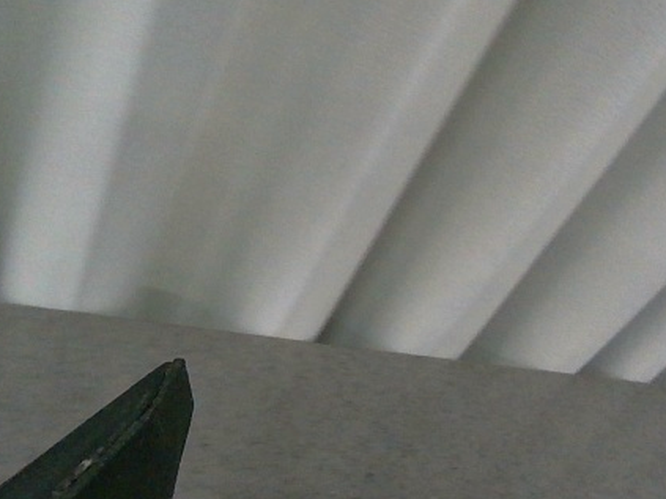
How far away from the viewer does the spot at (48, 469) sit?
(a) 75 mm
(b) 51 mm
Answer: (a)
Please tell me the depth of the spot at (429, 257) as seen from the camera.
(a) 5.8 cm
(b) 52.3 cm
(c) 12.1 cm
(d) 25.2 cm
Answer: (b)
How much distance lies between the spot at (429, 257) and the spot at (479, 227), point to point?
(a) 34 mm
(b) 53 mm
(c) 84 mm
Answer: (b)
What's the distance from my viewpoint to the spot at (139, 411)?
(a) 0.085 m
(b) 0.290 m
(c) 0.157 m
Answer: (a)
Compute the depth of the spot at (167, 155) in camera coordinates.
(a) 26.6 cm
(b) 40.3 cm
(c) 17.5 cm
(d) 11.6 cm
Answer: (b)
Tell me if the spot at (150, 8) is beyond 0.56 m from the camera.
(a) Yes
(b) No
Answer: (b)
